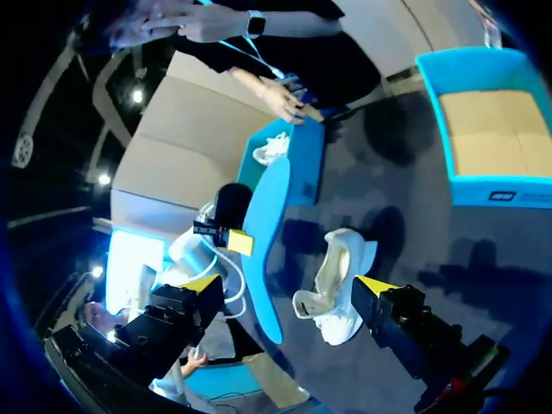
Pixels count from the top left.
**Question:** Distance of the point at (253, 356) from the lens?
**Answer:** From the look of it, the point at (253, 356) is 1.93 meters from the camera.

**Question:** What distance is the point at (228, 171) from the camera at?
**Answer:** The point at (228, 171) appears at a camera distance of 2.01 meters.

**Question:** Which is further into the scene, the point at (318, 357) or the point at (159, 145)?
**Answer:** Of the point at (318, 357) and the point at (159, 145), the one with the larger depth is the point at (159, 145).

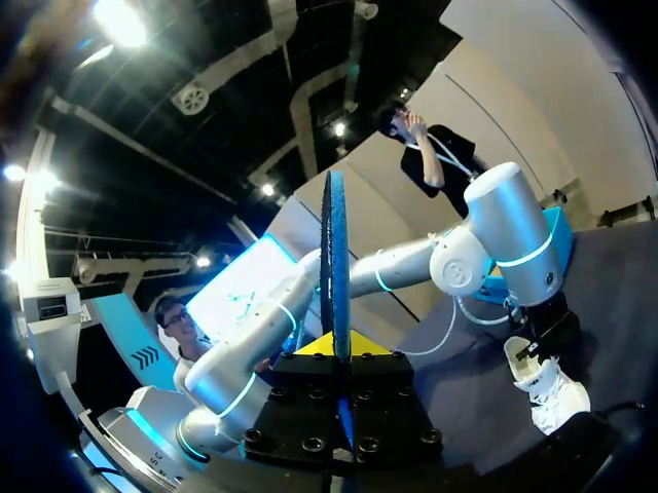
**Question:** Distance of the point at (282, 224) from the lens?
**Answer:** From the look of it, the point at (282, 224) is 1.98 meters from the camera.

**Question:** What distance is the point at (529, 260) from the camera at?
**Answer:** The point at (529, 260) appears at a camera distance of 0.19 meters.

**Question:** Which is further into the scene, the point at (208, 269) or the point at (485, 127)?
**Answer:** Of the point at (208, 269) and the point at (485, 127), the one with the larger depth is the point at (208, 269).

